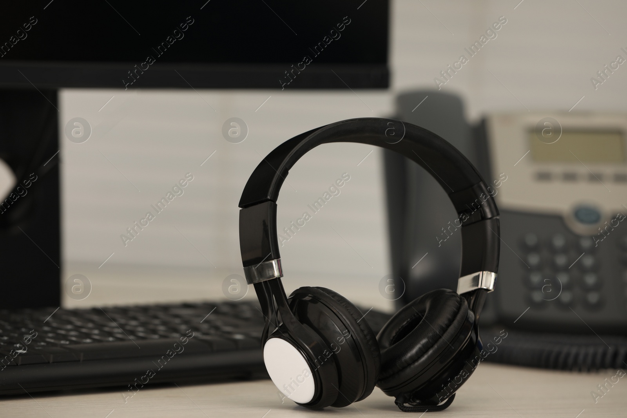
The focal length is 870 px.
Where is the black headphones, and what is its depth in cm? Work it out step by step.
Location: (334, 326)
Edge pixels: (362, 399), (382, 120)
Apparent size = √((382 − 362)² + (399 − 120)²) = 280 px
Real size ≈ 17.6 cm
Distance from the camera = focal length × real size / apparent size = 870 × 17.6 / 280 = 54.7 cm
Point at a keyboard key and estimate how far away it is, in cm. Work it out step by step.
Location: (133, 348)
Edge pixels: (71, 351), (207, 346)
Apparent size = √((207 − 71)² + (351 − 346)²) = 136 px
Real size ≈ 9.4 cm
Distance from the camera = focal length × real size / apparent size = 870 × 9.4 / 136 = 60.1 cm
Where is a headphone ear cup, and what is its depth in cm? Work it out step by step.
Location: (346, 345)
Edge pixels: (312, 288), (371, 391)
Apparent size = √((371 − 312)² + (391 − 288)²) = 119 px
Real size ≈ 7.3 cm
Distance from the camera = focal length × real size / apparent size = 870 × 7.3 / 119 = 53.4 cm
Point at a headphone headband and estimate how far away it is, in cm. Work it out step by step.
Location: (393, 140)
Edge pixels: (244, 191), (493, 198)
Apparent size = √((493 − 244)² + (198 − 191)²) = 249 px
Real size ≈ 16.1 cm
Distance from the camera = focal length × real size / apparent size = 870 × 16.1 / 249 = 56.3 cm
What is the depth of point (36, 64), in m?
0.787
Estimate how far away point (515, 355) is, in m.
0.761
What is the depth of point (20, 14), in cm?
79.1
